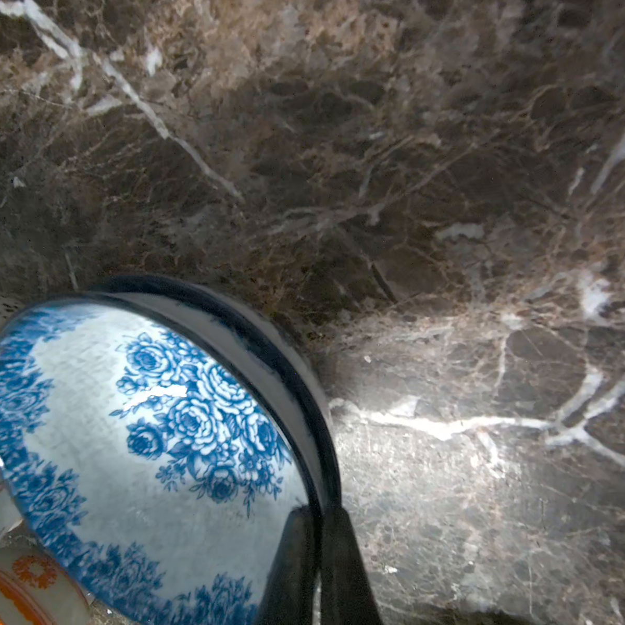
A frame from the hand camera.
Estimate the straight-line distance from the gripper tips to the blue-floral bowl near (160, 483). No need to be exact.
approximately 9 cm

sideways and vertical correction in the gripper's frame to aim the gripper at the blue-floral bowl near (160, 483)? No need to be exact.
7 cm left, then 4 cm down

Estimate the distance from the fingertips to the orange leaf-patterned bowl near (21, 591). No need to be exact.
approximately 22 cm

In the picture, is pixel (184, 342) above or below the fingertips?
above

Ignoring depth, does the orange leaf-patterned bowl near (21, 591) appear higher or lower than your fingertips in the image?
lower

